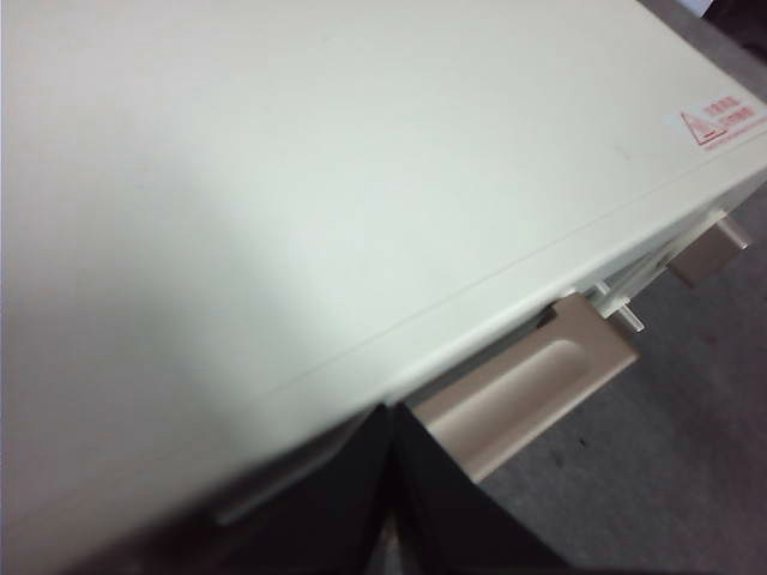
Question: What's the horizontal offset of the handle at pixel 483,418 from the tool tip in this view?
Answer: Right by 2.1 cm

